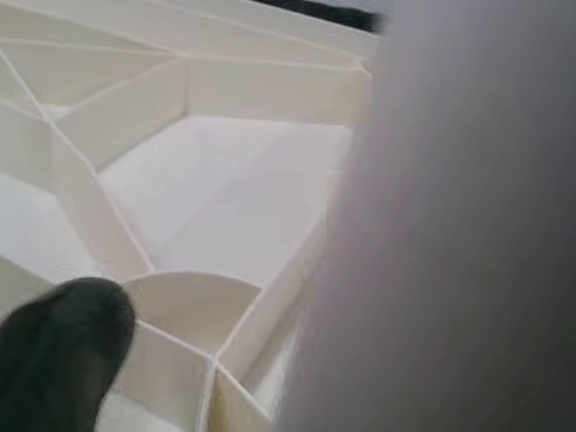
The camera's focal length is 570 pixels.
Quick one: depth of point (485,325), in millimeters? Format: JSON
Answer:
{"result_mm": 71}
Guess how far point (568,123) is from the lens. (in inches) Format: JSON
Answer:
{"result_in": 3.5}
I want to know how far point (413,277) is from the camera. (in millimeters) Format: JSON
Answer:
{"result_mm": 91}
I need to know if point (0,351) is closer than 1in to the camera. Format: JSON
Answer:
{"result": false}
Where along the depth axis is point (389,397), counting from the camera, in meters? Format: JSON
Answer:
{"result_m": 0.082}
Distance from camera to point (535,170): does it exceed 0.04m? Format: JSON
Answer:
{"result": true}
